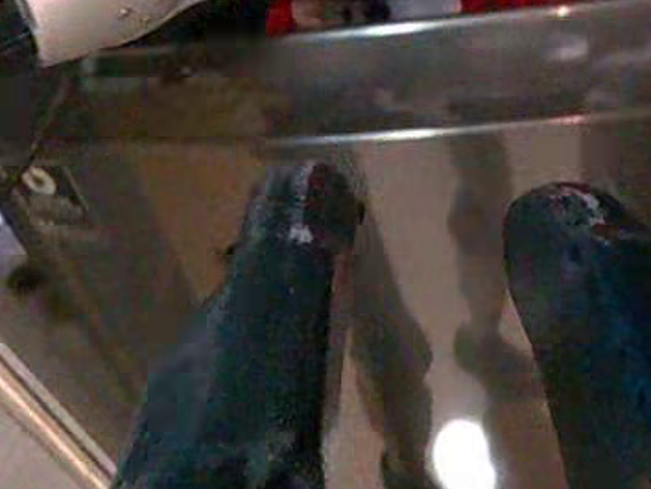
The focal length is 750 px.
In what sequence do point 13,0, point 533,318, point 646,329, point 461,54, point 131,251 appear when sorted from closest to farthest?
1. point 646,329
2. point 533,318
3. point 13,0
4. point 461,54
5. point 131,251

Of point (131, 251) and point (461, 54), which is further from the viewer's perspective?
point (131, 251)

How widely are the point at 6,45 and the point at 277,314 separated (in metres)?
0.17

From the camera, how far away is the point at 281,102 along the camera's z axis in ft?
1.11

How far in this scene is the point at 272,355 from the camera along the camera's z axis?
6.6 centimetres

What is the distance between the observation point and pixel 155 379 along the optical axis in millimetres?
68

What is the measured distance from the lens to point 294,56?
32.0 centimetres

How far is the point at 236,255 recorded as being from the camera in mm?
81

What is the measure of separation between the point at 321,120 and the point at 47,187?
0.17 meters

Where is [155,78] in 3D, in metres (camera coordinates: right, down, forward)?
(-0.078, -0.077, 0.345)

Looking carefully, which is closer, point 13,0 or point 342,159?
point 13,0

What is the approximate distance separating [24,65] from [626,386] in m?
0.20

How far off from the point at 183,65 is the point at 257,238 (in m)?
0.28

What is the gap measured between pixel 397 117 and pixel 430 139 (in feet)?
0.06

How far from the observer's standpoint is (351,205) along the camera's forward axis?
3.84 inches

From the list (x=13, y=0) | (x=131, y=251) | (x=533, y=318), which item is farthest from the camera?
(x=131, y=251)

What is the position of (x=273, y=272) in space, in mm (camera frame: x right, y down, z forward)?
(-5, 3, 74)

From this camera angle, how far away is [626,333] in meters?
0.07

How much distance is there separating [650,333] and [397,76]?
261 mm

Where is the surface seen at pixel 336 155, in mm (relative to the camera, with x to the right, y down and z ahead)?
(5, -41, 347)

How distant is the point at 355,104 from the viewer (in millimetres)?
328

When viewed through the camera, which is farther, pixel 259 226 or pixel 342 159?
pixel 342 159

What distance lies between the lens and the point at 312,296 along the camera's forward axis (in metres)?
0.07
